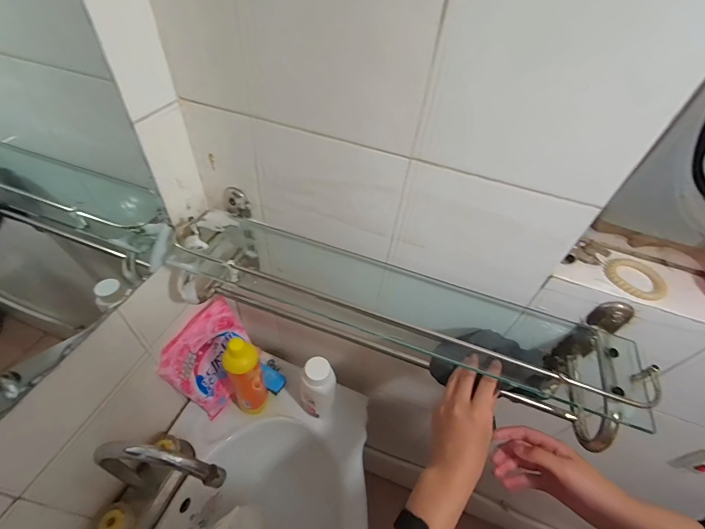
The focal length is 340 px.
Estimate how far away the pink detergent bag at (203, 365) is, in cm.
66.4
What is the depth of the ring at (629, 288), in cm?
43.2
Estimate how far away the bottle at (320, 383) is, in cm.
65.9
